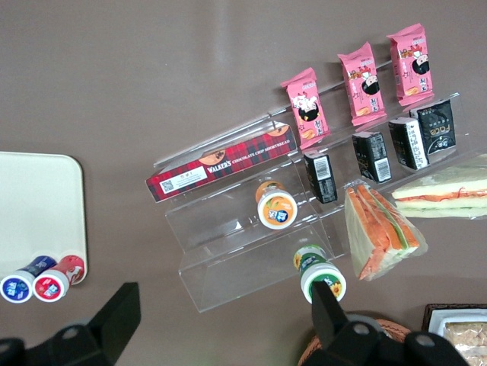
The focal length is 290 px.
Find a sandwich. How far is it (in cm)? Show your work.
Location: (383, 238)
Edges: (346, 192), (395, 264)
Span in the image = sqrt((395 - 346)**2 + (264 - 192)**2) = 87 px
True span ~ 11.3 cm
Distance from the camera = focal length * true span / span in the image = 290 * 11.3 / 87 = 37.7 cm
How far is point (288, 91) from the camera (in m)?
0.48
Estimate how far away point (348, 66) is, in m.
0.47
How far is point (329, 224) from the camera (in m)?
0.57
